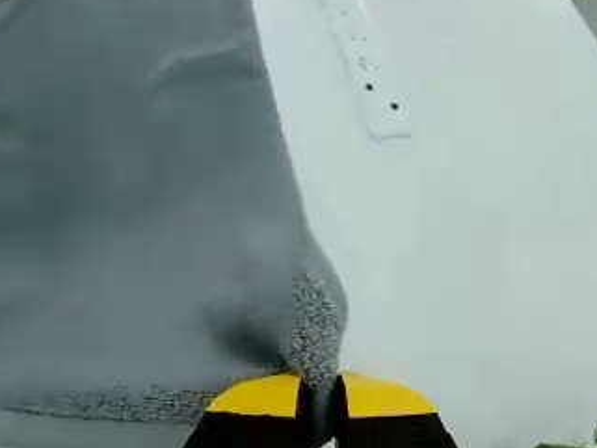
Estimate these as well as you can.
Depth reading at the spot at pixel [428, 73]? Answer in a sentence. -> From the lens, the spot at pixel [428, 73] is about 0.421 meters away.
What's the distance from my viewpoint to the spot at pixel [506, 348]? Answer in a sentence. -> The camera sees the spot at pixel [506, 348] at a depth of 0.349 meters.
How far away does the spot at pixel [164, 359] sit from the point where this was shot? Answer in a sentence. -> The depth of the spot at pixel [164, 359] is 0.272 meters.
